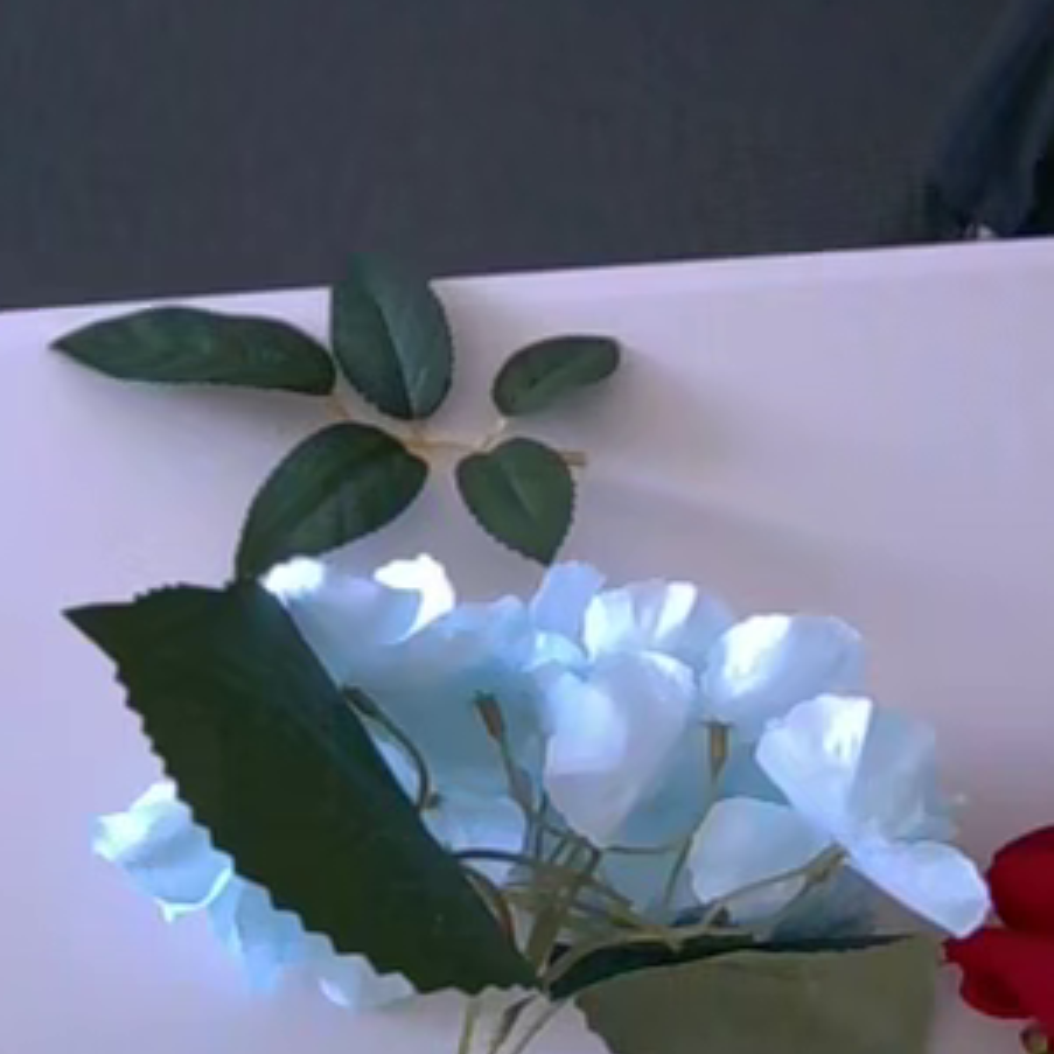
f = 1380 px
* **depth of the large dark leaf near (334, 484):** 35.4 centimeters
